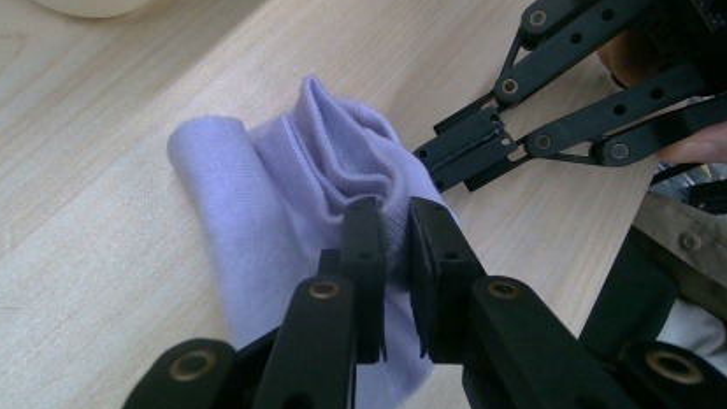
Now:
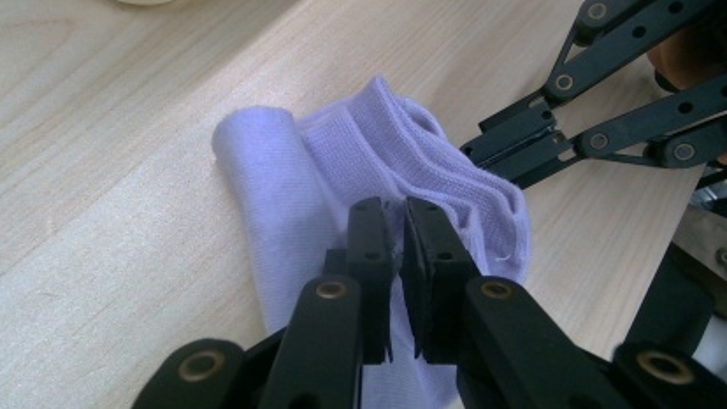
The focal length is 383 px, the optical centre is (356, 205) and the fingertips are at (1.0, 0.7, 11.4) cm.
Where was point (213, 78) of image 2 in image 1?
[171, 88]
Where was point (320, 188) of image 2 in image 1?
[273, 191]
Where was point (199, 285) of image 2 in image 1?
[161, 292]
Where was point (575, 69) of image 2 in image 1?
[520, 73]
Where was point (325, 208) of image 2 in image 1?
[278, 209]
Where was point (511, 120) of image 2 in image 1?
[463, 123]
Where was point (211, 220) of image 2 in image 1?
[172, 228]
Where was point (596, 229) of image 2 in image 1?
[555, 223]
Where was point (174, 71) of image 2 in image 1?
[131, 82]
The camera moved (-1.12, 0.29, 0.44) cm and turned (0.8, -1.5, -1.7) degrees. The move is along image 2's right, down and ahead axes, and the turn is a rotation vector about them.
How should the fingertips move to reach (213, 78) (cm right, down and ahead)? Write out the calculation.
In image 1: (171, 88)
Lens distortion: small
With the camera's turn undone = (171, 88) rotated by (-0.8, 1.5, 1.7) degrees = (187, 90)
Parallax in x = 187 - 213 = -26 px
Pixels from centre = 187 - 356 = -169 px
Depth = (focal length × move right - pixels from centre × move ahead) / parallax = (383 × (-1.12) - (-169) × 0.44) / (-26) = (-428.96 - (-74.36)) / (-26) = -354.6 / (-26) = 13.6 cm
Right of the camera = (x - centre x) × depth / focal length = (213 - 356) × 13.6 / 383 = -5.1 cm
Down from the camera = (y - centre y) × depth / focal length = (78 - 205) × 13.6 / 383 = -4.5 cm
From the fingertips = (right, down, depth) - fingertips = (-5.1, -4.5, 13.6) - (1.0, 0.7, 11.4) = (-6.1, -5.2, 2.2) cm
Between the fingers? no
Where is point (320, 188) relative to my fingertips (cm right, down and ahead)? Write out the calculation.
In image 1: (273, 191)
Lens distortion: small
With the camera's turn undone = (273, 191) rotated by (-0.8, 1.5, 1.7) degrees = (284, 194)
Parallax in x = 284 - 320 = -36 px
Pixels from centre = 284 - 356 = -72 px
Depth = (focal length × move right - pixels from centre × move ahead) / parallax = (383 × (-1.12) - (-72) × 0.44) / (-36) = (-428.96 - (-31.68)) / (-36) = -397.28 / (-36) = 11.0 cm
Right of the camera = (x - centre x) × depth / focal length = (320 - 356) × 11.0 / 383 = -1.0 cm
Down from the camera = (y - centre y) × depth / focal length = (188 - 205) × 11.0 / 383 = -0.5 cm
From the fingertips = (right, down, depth) - fingertips = (-1.0, -0.5, 11.0) - (1.0, 0.7, 11.4) = (-2.0, -1.2, -0.4) cm
Between the fingers? maybe
